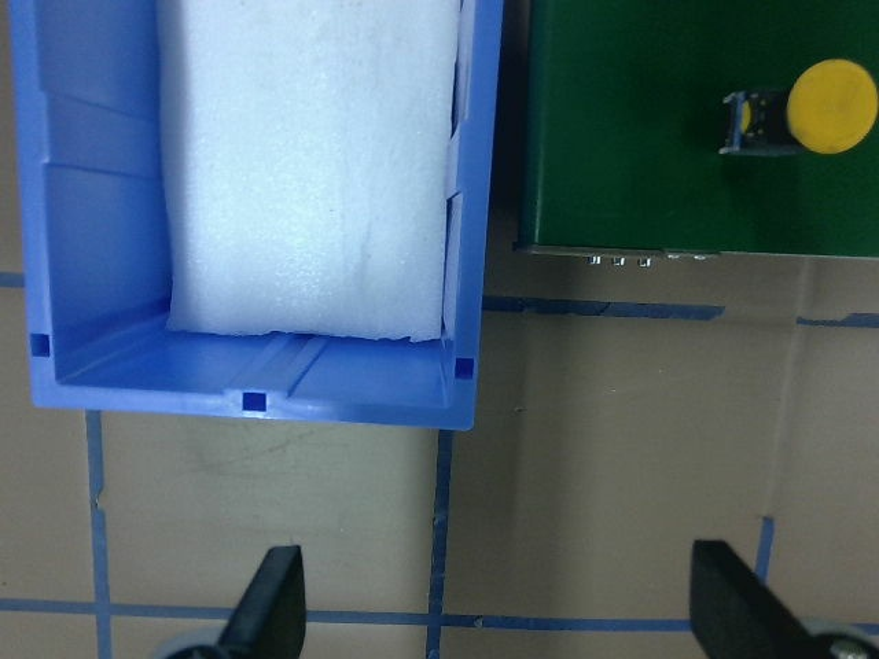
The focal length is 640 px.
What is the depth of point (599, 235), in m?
0.346
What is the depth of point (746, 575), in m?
0.127
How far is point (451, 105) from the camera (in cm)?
37.0
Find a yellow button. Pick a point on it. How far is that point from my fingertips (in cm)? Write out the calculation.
Where the fingertips would meet: at (492, 560), depth ~ 16.0 cm
Yellow button: at (834, 99), depth ~ 27.5 cm
Forward = object depth - fingertip depth = 27.5 - 16.0 = 11.5 cm
Right of the fingertips ~ 15.7 cm
Down from the fingertips ~ -15.8 cm
Total distance = sqrt(forward**2 + right**2 + down**2) = sqrt(11.5**2 + 15.7**2 + (-15.8)**2) = 25.1 cm
